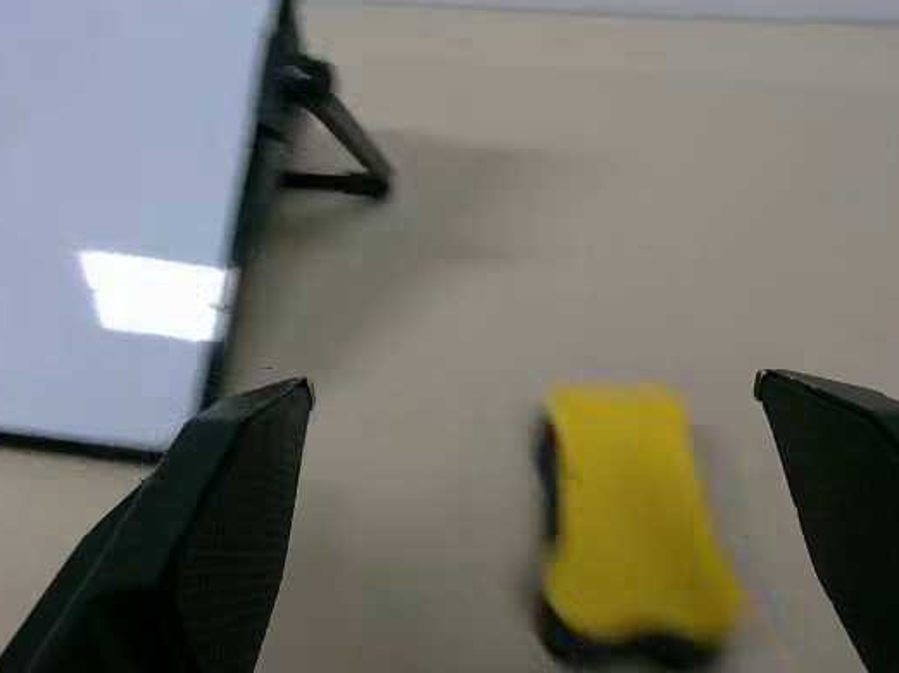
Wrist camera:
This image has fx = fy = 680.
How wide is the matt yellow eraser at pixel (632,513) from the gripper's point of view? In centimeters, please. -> 4.0 centimeters.
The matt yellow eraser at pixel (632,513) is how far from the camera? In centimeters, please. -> 15.6 centimeters.
